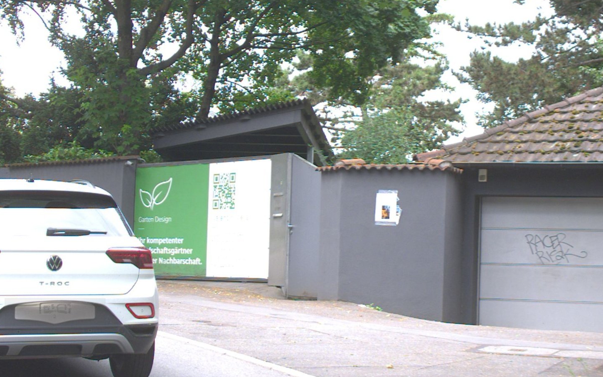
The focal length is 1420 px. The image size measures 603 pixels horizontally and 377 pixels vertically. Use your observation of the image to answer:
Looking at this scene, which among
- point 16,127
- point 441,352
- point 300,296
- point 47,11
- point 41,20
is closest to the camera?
point 441,352

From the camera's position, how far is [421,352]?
45.4 feet

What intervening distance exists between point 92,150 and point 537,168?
11948 mm

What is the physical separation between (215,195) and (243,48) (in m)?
10.1

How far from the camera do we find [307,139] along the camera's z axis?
82.6ft

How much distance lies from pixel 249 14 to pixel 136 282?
19371mm

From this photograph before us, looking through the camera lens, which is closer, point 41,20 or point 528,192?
point 528,192

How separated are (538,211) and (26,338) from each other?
1192 cm

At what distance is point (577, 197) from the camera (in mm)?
19682

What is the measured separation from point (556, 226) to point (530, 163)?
1.09 meters

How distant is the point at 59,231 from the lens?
9.69m

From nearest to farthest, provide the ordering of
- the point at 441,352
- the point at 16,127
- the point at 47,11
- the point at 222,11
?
the point at 441,352
the point at 222,11
the point at 16,127
the point at 47,11

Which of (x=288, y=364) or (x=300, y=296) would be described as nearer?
(x=288, y=364)

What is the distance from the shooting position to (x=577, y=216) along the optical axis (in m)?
19.9

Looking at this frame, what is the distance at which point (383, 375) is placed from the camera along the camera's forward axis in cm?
1177

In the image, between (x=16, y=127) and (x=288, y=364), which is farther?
(x=16, y=127)

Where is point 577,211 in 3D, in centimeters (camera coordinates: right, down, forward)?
(386, 33, 1994)

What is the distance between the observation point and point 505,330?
17.1 m

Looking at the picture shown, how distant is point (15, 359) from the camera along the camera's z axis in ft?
30.9

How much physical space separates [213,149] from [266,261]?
14.6 ft

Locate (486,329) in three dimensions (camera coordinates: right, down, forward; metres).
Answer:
(2.20, 1.67, 16.93)

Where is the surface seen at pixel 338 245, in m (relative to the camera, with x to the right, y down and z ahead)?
(0.53, 0.79, 20.03)

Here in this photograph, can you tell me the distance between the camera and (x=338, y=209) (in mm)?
20063
